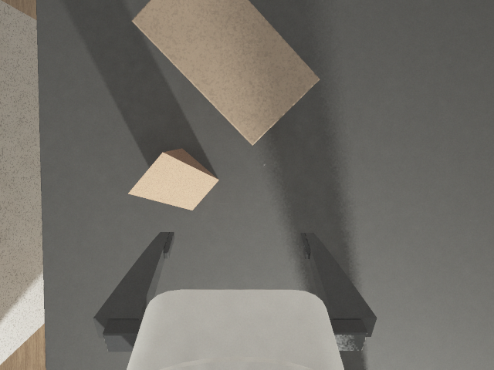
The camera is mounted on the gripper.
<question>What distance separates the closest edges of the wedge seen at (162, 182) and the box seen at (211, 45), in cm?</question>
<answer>6</answer>
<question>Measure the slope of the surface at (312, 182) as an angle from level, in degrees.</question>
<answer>0</answer>
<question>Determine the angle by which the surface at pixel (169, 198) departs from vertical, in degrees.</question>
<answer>32</answer>
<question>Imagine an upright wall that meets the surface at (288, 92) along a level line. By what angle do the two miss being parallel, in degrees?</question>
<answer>90</answer>
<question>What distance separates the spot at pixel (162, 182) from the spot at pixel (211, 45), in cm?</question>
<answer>16</answer>
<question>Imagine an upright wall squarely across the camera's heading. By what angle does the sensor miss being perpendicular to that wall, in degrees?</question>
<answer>9</answer>
